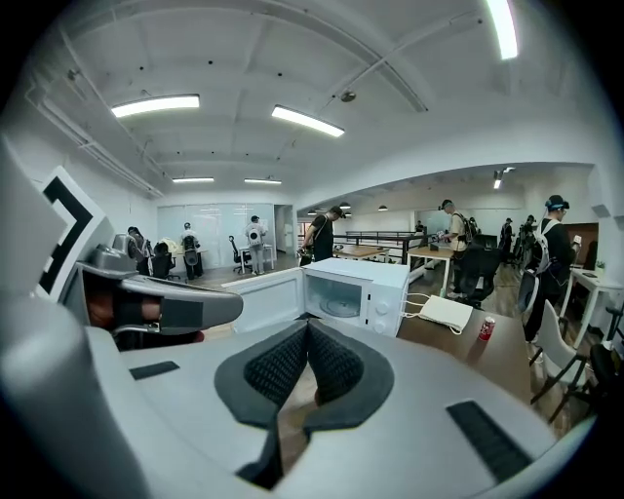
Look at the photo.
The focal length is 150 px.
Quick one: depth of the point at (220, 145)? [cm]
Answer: The depth is 304.8 centimeters.
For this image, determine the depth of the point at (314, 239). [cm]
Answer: 232.5 centimeters, roughly.
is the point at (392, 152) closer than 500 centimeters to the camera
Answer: yes
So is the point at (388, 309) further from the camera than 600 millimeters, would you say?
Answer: no
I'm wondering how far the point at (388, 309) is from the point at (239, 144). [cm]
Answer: Approximately 452.5 centimeters.
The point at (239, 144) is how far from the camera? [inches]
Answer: The camera is 125.1 inches from the point at (239, 144).
